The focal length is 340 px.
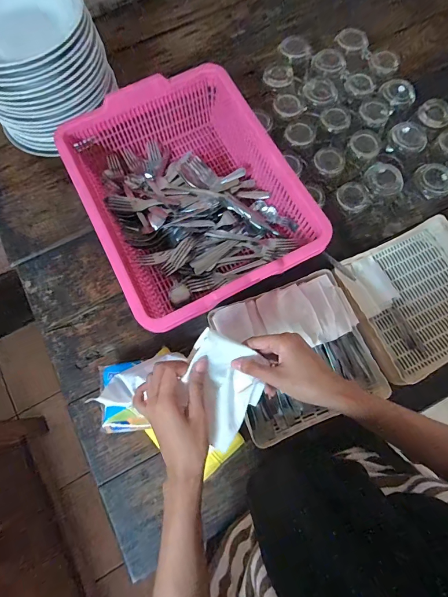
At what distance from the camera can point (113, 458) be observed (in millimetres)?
526

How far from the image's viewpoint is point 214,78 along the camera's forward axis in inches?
23.04

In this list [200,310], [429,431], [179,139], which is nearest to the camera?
[429,431]

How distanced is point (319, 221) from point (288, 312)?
0.463ft

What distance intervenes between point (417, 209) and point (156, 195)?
0.479 metres

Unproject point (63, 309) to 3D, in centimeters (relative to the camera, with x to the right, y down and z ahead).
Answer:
(-28.4, 1.9, 60.3)

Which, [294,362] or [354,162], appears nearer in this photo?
[294,362]

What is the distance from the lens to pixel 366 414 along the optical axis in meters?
0.346

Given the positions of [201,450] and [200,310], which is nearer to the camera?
[201,450]

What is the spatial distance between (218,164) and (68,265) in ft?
1.120

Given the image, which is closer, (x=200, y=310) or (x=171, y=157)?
(x=200, y=310)

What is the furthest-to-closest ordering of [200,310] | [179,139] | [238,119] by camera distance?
[179,139] → [238,119] → [200,310]

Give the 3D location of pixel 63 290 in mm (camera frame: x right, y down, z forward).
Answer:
(-289, -15, 613)

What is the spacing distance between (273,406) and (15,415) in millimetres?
1124

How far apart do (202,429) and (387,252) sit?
1.478 ft

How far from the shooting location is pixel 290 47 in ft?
2.117

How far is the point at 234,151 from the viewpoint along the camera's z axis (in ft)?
2.101

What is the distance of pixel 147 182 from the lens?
0.618 m

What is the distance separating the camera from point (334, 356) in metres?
0.527

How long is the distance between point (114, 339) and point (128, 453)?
18.5 cm

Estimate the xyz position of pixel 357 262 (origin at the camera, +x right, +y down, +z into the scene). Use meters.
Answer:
(0.228, -0.061, 0.583)

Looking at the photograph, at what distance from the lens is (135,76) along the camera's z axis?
0.772m

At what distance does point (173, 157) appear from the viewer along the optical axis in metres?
0.653
